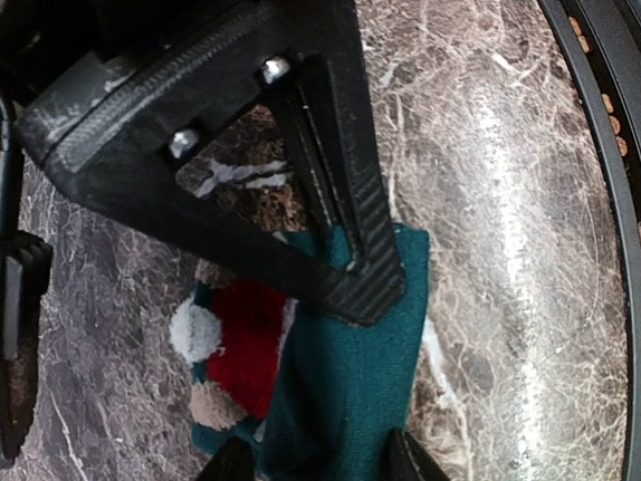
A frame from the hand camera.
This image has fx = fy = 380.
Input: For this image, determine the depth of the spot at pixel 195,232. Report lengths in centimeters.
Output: Approx. 6.6 centimeters
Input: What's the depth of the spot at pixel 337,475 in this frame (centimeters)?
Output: Approx. 8.6 centimeters
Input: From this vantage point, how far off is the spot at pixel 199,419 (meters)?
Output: Approx. 0.118 meters
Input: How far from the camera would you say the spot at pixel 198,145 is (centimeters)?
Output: Approx. 6.1 centimeters
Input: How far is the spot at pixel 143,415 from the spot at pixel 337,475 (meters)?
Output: Approx. 0.089 meters
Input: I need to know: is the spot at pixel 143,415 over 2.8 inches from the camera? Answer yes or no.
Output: Yes
